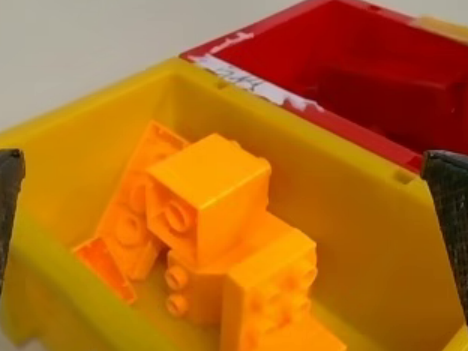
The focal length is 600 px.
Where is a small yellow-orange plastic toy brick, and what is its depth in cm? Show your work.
Position in the image: (95, 246)
Endpoints: (84, 243), (135, 294)
Span in pixels = sqrt((135 - 84)^2 + (294 - 243)^2) = 72 px
Real span ≈ 2.9 cm
Distance from the camera = focal length * real span / span in pixels = 600 * 2.9 / 72 = 24.2 cm
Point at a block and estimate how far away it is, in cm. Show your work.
Position in the image: (207, 192)
Endpoints: (162, 239), (244, 152)
Span in pixels = sqrt((244 - 162)^2 + (239 - 152)^2) = 120 px
Real span ≈ 4.6 cm
Distance from the camera = focal length * real span / span in pixels = 600 * 4.6 / 120 = 23.0 cm
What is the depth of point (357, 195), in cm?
21.2
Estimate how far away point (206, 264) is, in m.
0.223
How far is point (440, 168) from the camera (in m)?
0.093
